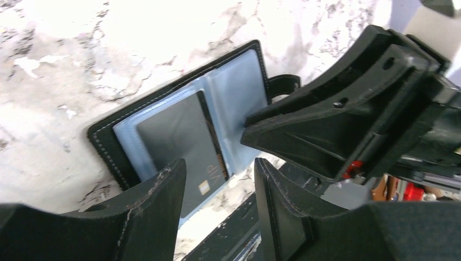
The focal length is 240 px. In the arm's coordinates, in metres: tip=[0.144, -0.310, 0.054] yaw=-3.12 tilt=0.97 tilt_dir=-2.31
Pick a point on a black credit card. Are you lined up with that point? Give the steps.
Black credit card: pixel (176, 132)
Going straight down, the gripper lands at: (189, 151)
Gap right in the image ~ -0.010 m
Gap up in the image ~ 0.015 m
Image right, in the arm's axes = (cos(yaw), sin(yaw)) = (cos(-3.12), sin(-3.12)) = (-1.000, -0.022)
Image up, in the arm's axes = (-sin(yaw), cos(yaw)) = (0.022, -1.000)
Move = gap right * image right + gap up * image up = -0.010 * (-1.000, -0.022) + 0.015 * (0.022, -1.000) = (0.010, -0.015) m
Goal = tip + move = (0.144, -0.310) + (0.010, -0.015) = (0.154, -0.325) m
Distance to move = sqrt(0.010**2 + (-0.015)**2) = 0.018 m
Lined up (within 0.02 m)? 0.018 < 0.02, so yes
